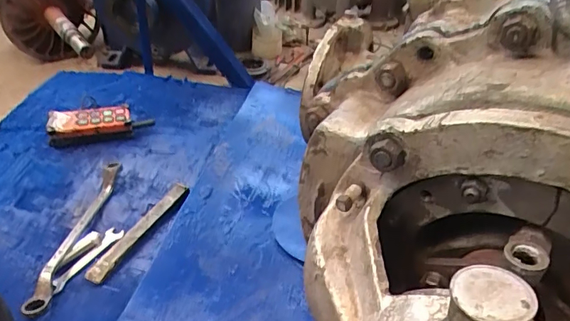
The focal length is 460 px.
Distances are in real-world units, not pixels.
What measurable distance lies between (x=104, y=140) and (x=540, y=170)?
816 millimetres

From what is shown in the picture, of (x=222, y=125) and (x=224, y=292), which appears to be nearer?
(x=224, y=292)

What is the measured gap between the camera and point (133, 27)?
146.5 centimetres

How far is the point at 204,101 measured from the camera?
1.050 metres

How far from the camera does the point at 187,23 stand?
1.123m

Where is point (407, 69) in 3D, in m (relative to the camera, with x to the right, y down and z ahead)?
(0.119, -0.089, 0.453)

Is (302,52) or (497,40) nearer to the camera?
(497,40)

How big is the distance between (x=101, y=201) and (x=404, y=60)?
59.6 cm

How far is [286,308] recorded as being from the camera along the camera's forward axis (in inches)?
25.89

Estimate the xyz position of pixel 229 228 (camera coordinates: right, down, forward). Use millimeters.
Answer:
(-89, 110, 754)

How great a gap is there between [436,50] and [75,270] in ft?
1.988

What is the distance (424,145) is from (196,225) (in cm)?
47.8

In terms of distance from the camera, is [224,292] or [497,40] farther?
[224,292]

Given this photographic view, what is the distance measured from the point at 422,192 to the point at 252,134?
23.07 inches

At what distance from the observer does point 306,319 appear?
0.644m

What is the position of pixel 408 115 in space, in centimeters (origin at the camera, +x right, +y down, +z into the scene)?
(10.1, -3.7, 38.2)

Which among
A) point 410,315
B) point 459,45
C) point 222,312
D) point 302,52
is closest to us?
point 410,315

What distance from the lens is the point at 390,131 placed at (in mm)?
376

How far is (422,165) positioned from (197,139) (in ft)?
2.123

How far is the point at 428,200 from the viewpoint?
15.50 inches

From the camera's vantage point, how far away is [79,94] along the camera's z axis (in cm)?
108.4

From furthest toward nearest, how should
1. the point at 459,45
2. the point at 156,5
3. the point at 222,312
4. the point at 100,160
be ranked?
the point at 156,5 > the point at 100,160 > the point at 222,312 > the point at 459,45

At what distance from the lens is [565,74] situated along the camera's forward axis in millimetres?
338
